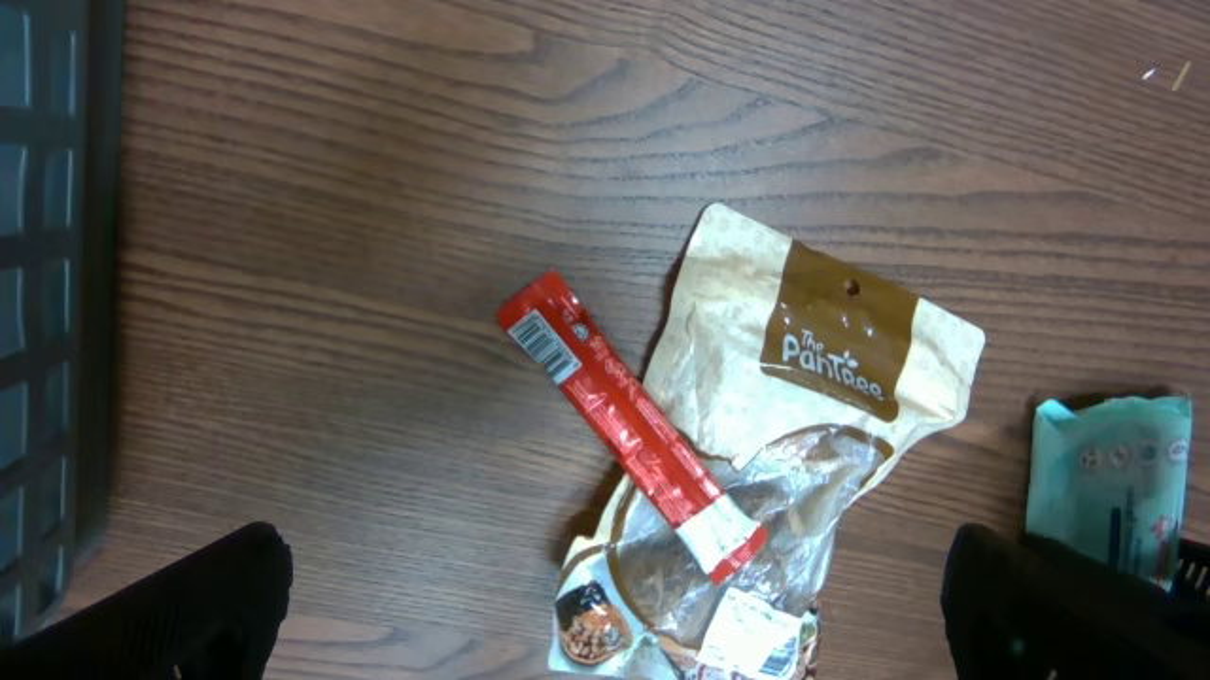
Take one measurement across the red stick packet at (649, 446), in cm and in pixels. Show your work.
Actual span ≈ 15.6 cm
Edge pixels: (522, 291), (744, 562)
Span in pixels = √((744 - 522)² + (562 - 291)²) = 350 px
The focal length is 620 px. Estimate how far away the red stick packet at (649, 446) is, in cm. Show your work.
Depth = focal length × actual span / span in pixels = 620 × 15.6 / 350 = 27.6 cm
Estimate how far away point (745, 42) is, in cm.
25.4
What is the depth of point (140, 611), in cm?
6.3
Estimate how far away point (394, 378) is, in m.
0.269
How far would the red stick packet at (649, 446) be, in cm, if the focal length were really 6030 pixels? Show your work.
Depth = focal length × actual span / span in pixels = 6030 × 15.6 / 350 = 268.8 cm
